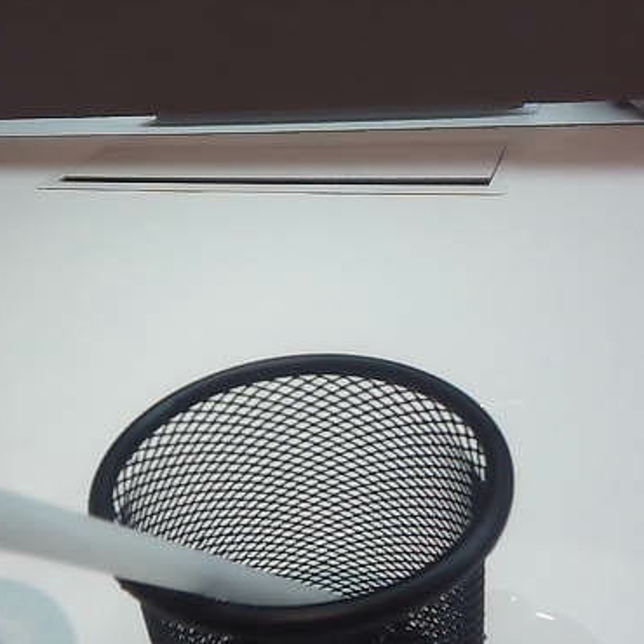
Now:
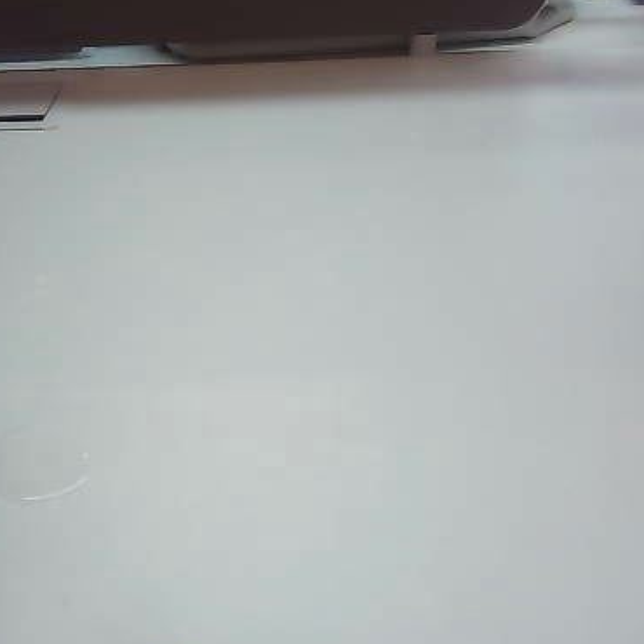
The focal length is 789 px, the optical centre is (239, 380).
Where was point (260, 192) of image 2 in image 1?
out of view
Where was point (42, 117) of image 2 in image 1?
[488, 181]
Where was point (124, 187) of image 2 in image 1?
[605, 278]
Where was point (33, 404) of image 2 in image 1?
[527, 578]
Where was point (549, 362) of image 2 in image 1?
out of view
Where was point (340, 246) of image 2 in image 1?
out of view
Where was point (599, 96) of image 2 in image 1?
out of view
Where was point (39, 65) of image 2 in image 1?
[479, 123]
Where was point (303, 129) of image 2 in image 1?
out of view
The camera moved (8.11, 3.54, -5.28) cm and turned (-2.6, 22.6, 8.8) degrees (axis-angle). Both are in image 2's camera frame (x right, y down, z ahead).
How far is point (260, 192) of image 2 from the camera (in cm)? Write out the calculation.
In image 1: out of view, so can't triangulate
Estimated depth ≈ 50.1 cm
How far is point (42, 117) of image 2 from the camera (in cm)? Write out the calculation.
In image 1: (488, 181)
Lens distortion: small
Corrected for the turn = (488, 181) rotated by (2.6, -22.6, -8.8) degrees = (136, 139)
Disparity in x = 136 - 42 = 94 px
Pixels from centre = 136 - 239 = -103 px
Depth = (focal length · move right - pixels from centre · move ahead) / disparity = (789 · 8.11 - (-103) · (-5.28)) / 94 = (6398.79 - 543.84) / 94 = 5854.95 / 94 = 62.3 cm
